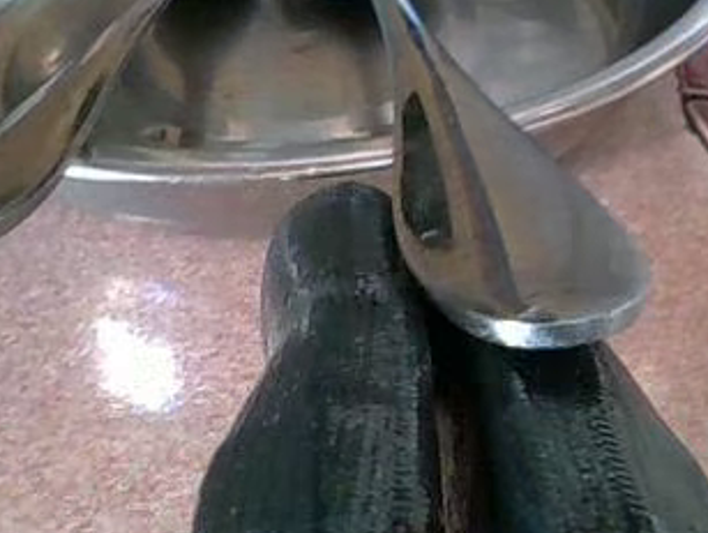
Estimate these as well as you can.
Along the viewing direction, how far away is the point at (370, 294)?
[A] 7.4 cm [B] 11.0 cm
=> [A]
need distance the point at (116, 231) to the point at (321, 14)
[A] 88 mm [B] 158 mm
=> [A]
